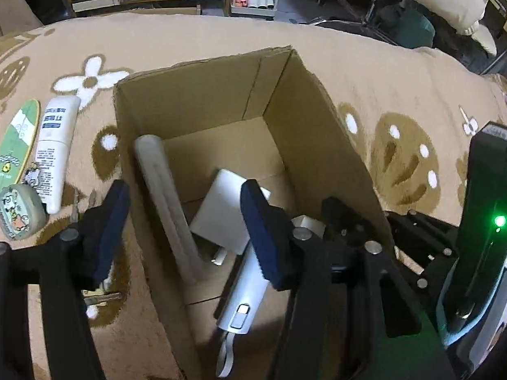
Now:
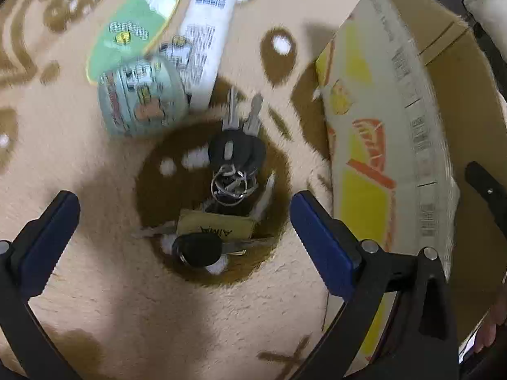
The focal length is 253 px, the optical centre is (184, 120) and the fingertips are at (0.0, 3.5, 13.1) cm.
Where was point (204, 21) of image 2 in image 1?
[46, 144]
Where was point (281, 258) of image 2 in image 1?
[134, 307]
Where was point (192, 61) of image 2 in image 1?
[42, 180]
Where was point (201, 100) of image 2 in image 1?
[53, 206]
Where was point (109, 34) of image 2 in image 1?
out of view
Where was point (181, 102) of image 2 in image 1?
[33, 214]
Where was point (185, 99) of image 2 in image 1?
[39, 209]
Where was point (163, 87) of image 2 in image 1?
[20, 207]
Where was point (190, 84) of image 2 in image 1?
[44, 196]
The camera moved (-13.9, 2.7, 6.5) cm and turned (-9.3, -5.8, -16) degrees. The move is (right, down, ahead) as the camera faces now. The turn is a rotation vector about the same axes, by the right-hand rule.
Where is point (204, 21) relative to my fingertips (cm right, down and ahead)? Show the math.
Same point in image 1: (46, 144)
Lens distortion: too large to triangulate
Estimated depth ≈ 19.7 cm
Right of the camera ≈ 1.6 cm
Down from the camera ≈ -8.1 cm
From the fingertips = (right, down, depth) - fingertips = (1.6, -8.1, 19.7) - (0.0, 3.5, 13.1) = (1.6, -11.6, 6.6) cm
Would closing now pinch that exact spot? no
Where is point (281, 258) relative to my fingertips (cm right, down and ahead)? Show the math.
Same point in image 1: (134, 307)
Lens distortion: too large to triangulate
Estimated depth ≈ 15.1 cm
Right of the camera ≈ 6.9 cm
Down from the camera ≈ 9.8 cm
From the fingertips = (right, down, depth) - fingertips = (6.9, 9.8, 15.1) - (0.0, 3.5, 13.1) = (6.9, 6.3, 2.0) cm
Would closing now pinch that exact spot? no
